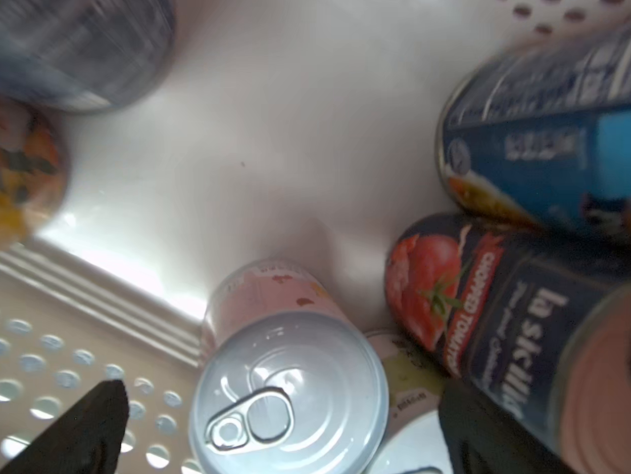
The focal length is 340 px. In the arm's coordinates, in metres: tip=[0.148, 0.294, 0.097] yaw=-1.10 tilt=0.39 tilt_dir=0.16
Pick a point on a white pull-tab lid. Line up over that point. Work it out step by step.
White pull-tab lid: pixel (289, 408)
Where the gripper would land: (271, 354)
Error right in the picture ≈ 0.006 m
Error up in the picture ≈ -0.019 m
Picture right, in the arm's axes = (cos(yaw), sin(yaw)) = (cos(-1.10), sin(-1.10)) = (0.454, -0.891)
Picture up, in the arm's axes = (-sin(yaw), cos(yaw)) = (0.891, 0.454)
Move = error right * picture right + error up * picture up = 0.006 * (0.454, -0.891) + (-0.019) * (0.891, 0.454) = (-0.014, -0.014) m
Target = tip + move = (0.148, 0.294) + (-0.014, -0.014) = (0.134, 0.280) m
Length of the move = sqrt((-0.014)^2 + (-0.014)^2) = 0.01980 m
Lined up before moving (within 0.02 m)? 0.01980 < 0.02, so yes
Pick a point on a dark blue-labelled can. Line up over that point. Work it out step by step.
Dark blue-labelled can: pixel (605, 134)
Where the gripper would land: (271, 354)
Error right in the picture ≈ 0.099 m
Error up in the picture ≈ 0.071 m
Picture right, in the arm's axes = (cos(yaw), sin(yaw)) = (cos(-1.10), sin(-1.10)) = (0.454, -0.891)
Picture up, in the arm's axes = (-sin(yaw), cos(yaw)) = (0.891, 0.454)
Move = error right * picture right + error up * picture up = 0.099 * (0.454, -0.891) + 0.071 * (0.891, 0.454) = (0.108, -0.056) m
Target = tip + move = (0.148, 0.294) + (0.108, -0.056) = (0.256, 0.238) m
Length of the move = sqrt(0.108^2 + (-0.056)^2) = 0.122 m
Lined up before moving (within 0.02 m)? 0.122 >= 0.02, so no
